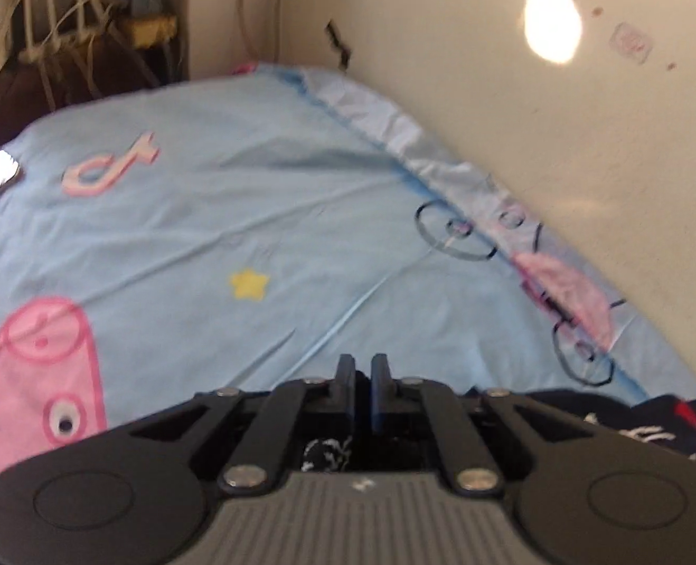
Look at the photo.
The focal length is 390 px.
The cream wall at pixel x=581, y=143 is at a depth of 360 mm.
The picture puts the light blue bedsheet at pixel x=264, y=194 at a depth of 305 mm.
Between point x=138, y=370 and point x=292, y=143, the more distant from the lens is point x=292, y=143.
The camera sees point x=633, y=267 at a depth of 356 mm.
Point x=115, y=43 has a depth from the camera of 468 mm.
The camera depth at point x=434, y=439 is 68 mm.
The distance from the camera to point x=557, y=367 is 247 mm.
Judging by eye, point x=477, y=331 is 254 mm from the camera.
